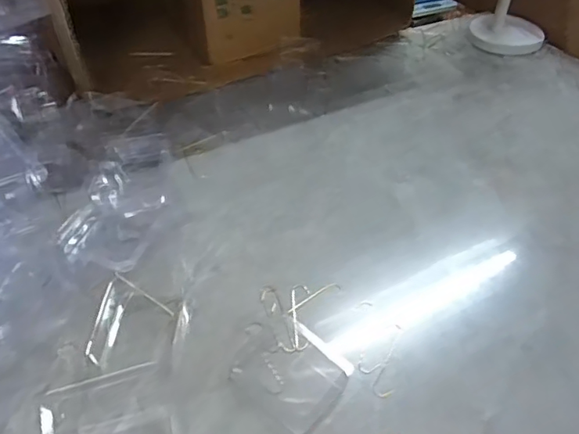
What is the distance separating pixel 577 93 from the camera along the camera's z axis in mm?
706

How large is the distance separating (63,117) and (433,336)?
42.2 cm

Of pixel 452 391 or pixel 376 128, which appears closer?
pixel 452 391

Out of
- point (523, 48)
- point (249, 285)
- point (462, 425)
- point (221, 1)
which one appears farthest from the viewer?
point (523, 48)

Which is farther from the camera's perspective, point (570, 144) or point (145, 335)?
point (570, 144)

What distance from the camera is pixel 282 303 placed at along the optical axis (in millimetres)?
453

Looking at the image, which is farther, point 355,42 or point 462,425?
point 355,42

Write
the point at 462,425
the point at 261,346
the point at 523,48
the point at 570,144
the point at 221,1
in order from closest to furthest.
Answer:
the point at 462,425 → the point at 261,346 → the point at 570,144 → the point at 221,1 → the point at 523,48

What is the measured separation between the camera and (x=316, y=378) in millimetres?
405

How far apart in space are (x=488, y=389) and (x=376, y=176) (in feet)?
0.826

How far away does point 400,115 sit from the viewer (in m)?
0.657

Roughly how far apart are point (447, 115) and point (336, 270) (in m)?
0.305

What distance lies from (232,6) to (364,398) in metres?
0.529

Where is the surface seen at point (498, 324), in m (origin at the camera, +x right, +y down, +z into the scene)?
(0.178, 0.091, 0.438)

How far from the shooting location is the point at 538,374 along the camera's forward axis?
0.404 metres

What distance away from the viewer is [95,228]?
1.595 ft

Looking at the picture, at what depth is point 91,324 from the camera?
44.4 cm

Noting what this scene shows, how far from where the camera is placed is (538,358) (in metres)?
0.413

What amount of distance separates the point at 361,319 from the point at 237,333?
3.97 inches

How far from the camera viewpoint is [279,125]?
638 millimetres

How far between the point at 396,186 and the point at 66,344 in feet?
1.103

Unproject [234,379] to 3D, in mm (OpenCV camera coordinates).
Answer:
(-39, 119, 408)

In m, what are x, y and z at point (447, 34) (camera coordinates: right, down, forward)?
(0.269, -0.310, 0.839)
